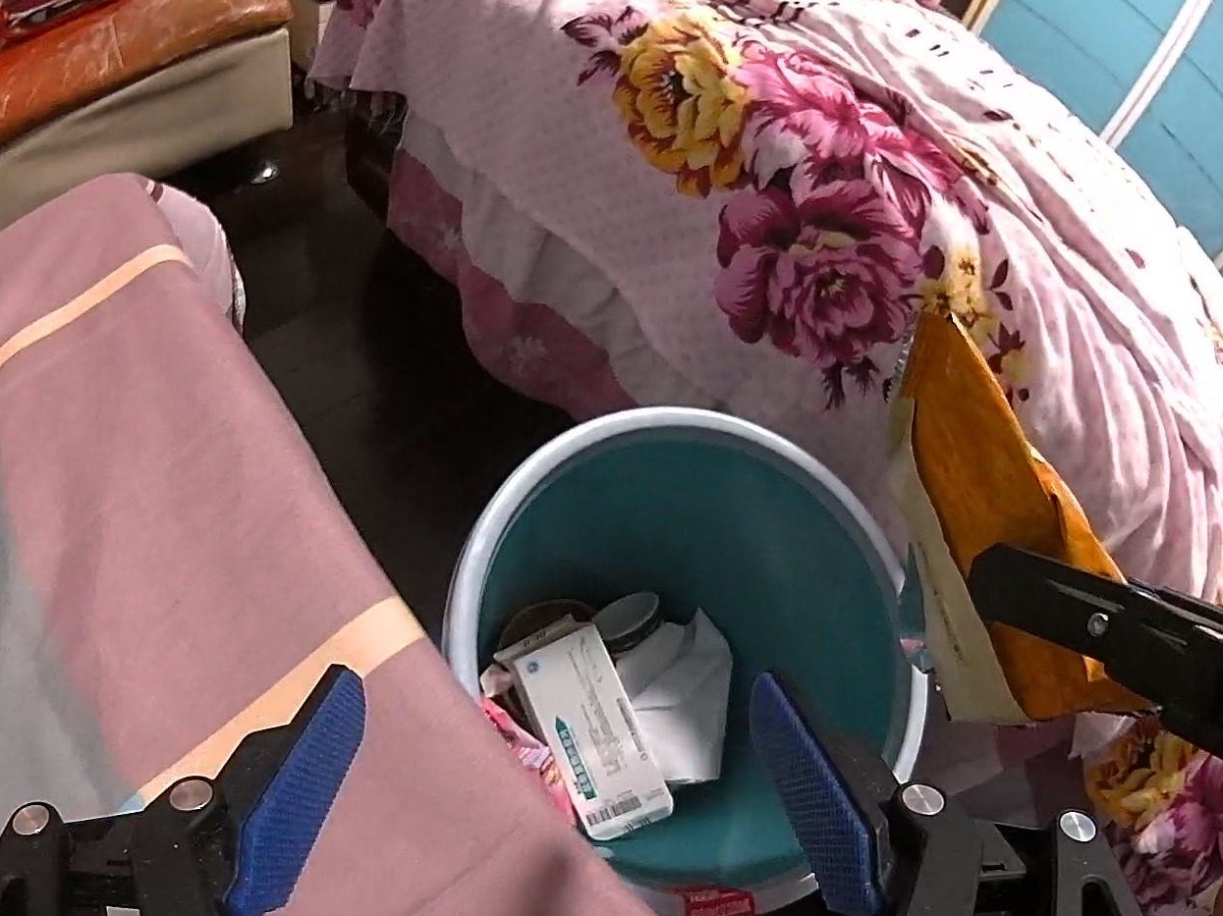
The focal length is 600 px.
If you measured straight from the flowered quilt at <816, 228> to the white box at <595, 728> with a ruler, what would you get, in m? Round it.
About 0.32 m, straight-line.
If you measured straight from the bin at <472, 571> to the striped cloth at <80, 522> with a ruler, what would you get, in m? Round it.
About 0.15 m, straight-line.
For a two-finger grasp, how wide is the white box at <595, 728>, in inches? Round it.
Just about 2 in.
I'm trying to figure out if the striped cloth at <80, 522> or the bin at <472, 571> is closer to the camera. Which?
Should be the striped cloth.
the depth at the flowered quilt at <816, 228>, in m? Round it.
That's 0.27 m.
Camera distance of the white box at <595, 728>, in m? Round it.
I'd estimate 0.36 m.
